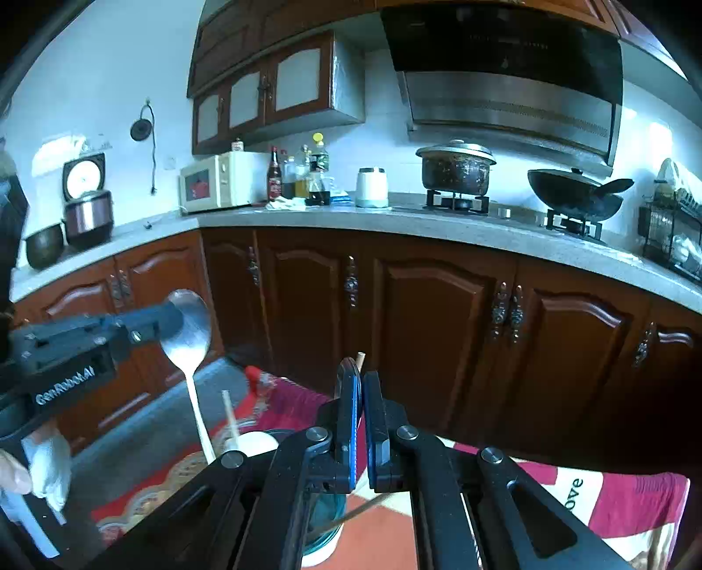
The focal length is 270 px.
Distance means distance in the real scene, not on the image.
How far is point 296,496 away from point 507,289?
2.030ft

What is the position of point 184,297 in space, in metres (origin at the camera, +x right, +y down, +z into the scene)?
(-0.110, -0.010, 0.152)

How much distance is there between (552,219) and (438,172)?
0.39 meters

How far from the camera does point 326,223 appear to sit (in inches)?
27.37

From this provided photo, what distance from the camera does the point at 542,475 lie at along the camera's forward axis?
9.33 inches

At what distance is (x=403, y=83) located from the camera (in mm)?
748

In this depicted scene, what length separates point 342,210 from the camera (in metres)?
0.69

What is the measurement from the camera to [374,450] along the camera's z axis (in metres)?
0.07

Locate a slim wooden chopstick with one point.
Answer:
[229, 415]

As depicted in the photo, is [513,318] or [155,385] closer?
[513,318]

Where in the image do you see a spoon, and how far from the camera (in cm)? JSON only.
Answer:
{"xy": [187, 327], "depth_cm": 15.1}

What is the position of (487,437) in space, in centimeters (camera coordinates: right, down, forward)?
(42.5, 39.7, 71.8)

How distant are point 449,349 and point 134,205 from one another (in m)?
1.66

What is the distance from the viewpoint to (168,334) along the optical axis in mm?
136

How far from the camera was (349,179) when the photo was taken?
1194 mm

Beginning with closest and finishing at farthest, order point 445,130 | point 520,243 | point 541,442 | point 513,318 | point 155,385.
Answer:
point 520,243 < point 513,318 < point 541,442 < point 445,130 < point 155,385

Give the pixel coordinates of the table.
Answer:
[614,496]

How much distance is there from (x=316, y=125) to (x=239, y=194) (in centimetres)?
50.1

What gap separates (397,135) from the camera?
1001 mm

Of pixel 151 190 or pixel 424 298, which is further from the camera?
pixel 151 190
